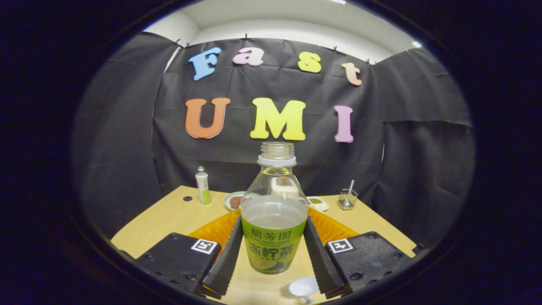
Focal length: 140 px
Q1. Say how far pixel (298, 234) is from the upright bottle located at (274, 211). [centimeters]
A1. 3.8 cm

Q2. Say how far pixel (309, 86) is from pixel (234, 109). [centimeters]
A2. 54.3 cm

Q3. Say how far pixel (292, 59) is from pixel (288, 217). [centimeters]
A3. 113.5 cm

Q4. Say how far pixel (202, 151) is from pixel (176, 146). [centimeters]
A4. 20.4 cm

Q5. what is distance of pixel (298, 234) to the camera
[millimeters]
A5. 103 mm

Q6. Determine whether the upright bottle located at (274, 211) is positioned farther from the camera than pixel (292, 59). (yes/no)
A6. no

